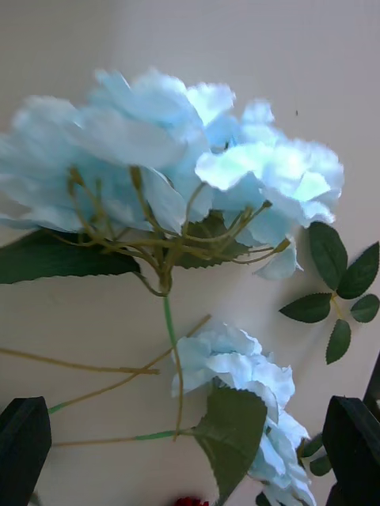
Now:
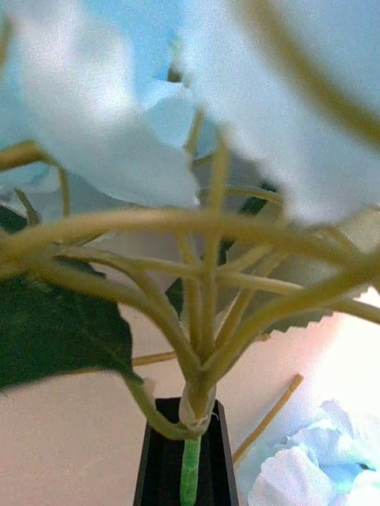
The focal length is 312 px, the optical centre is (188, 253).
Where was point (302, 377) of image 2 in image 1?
[211, 316]
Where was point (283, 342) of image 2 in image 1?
[200, 296]
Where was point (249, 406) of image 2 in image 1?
[180, 327]
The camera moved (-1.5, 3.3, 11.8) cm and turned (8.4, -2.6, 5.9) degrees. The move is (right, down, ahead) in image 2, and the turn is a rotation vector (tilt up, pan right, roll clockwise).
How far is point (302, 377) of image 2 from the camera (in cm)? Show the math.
Match in image 1: (211, 316)
Lens distortion: small
Without the rotation = (211, 316) rotated by (-8.4, 2.6, -5.9) degrees = (236, 362)
Parallax in x = 236 − 302 = -66 px
Pixels from centre = 236 − 188 = 48 px
Depth = (focal length × move right − pixels from centre × move ahead) ÷ parallax = (312 × (-1.5) − 48 × 11.8) ÷ (-66) = (-468 − 566.4) ÷ (-66) = -1034.4 ÷ (-66) = 15.7 cm
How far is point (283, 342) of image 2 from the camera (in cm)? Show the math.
Match in image 1: (200, 296)
Lens distortion: small
Without the rotation = (200, 296) rotated by (-8.4, 2.6, -5.9) degrees = (222, 342)
Parallax in x = 222 − 283 = -61 px
Pixels from centre = 222 − 188 = 34 px
Depth = (focal length × move right − pixels from centre × move ahead) ÷ parallax = (312 × (-1.5) − 34 × 11.8) ÷ (-61) = (-468 − 401.2) ÷ (-61) = -869.2 ÷ (-61) = 14.2 cm
